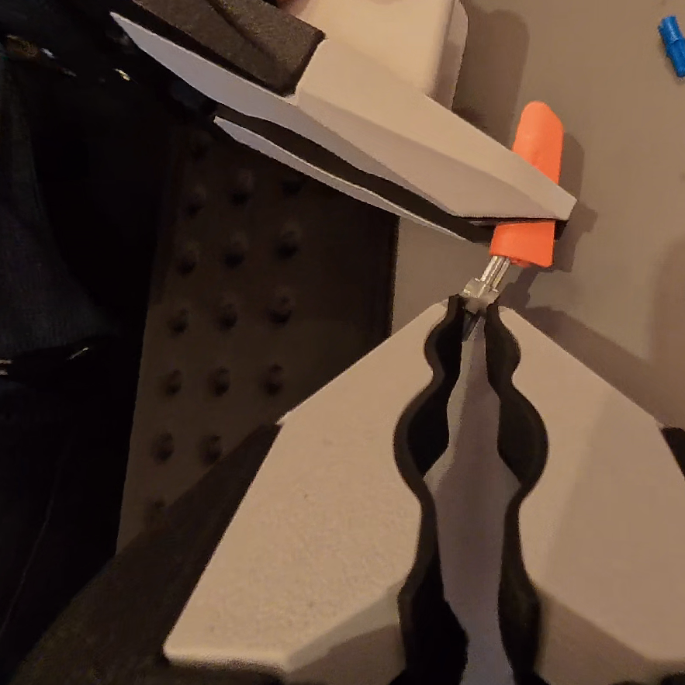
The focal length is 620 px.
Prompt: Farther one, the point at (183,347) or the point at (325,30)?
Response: The point at (183,347)

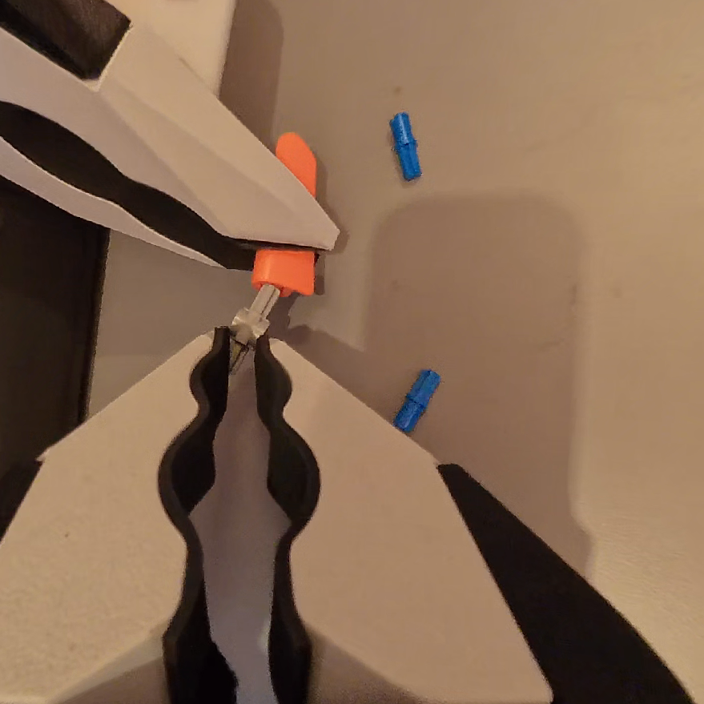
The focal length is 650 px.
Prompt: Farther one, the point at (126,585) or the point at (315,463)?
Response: The point at (315,463)

